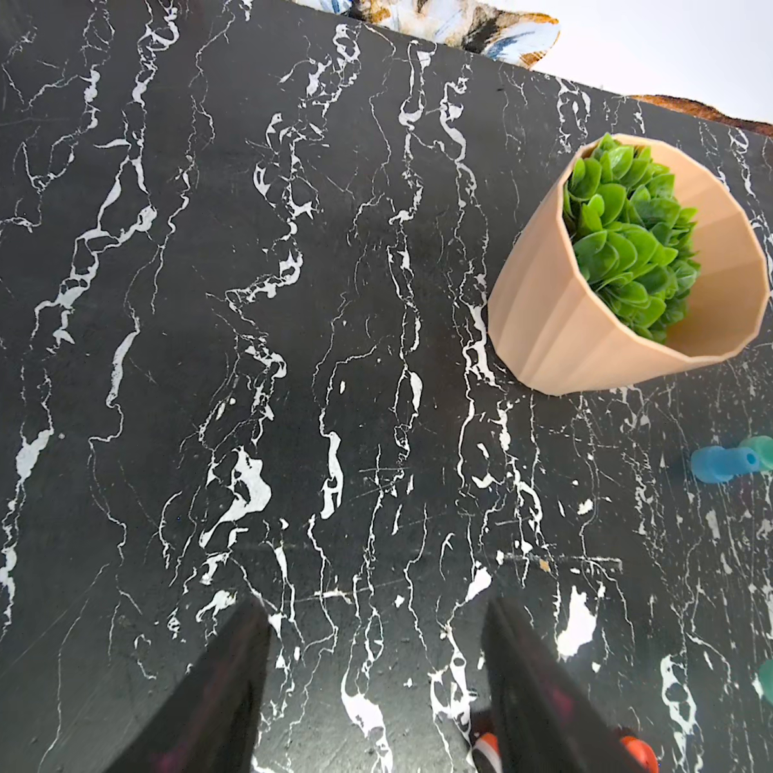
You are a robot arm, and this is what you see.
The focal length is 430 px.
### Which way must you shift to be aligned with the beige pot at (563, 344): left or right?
Right, judging by the image.

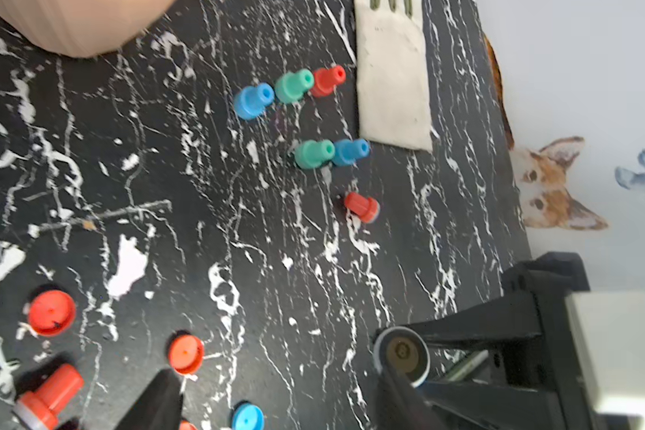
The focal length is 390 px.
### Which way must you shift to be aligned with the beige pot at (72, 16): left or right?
Left, judging by the image.

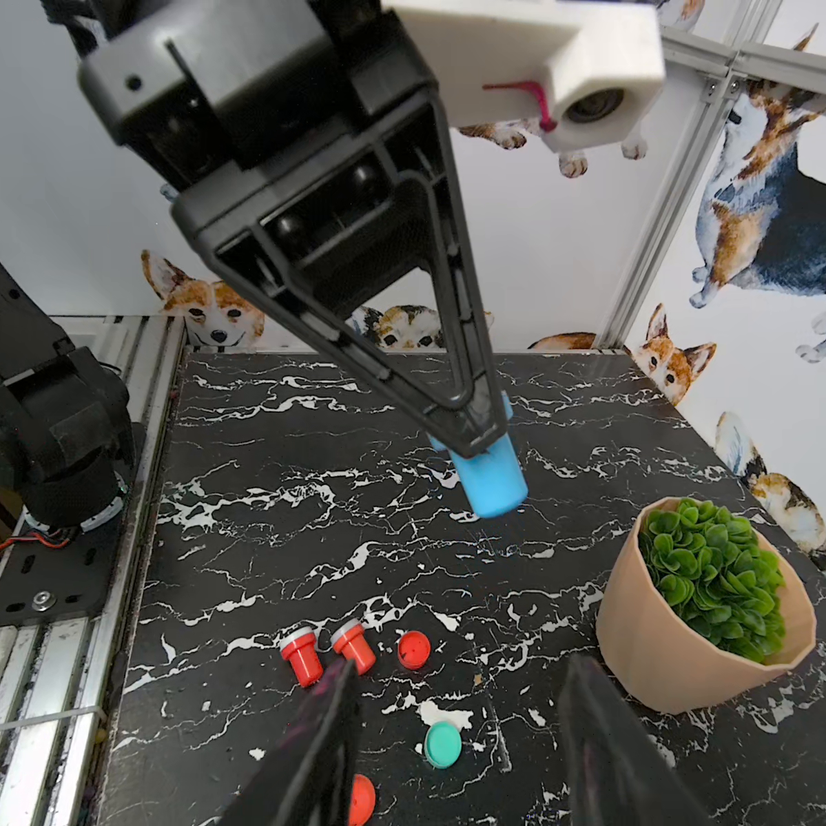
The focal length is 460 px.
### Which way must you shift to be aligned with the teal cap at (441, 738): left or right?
Left, judging by the image.

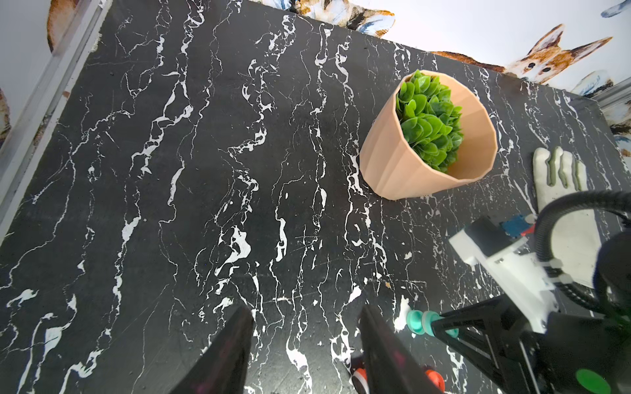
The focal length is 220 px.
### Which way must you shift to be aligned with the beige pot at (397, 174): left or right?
Right, judging by the image.

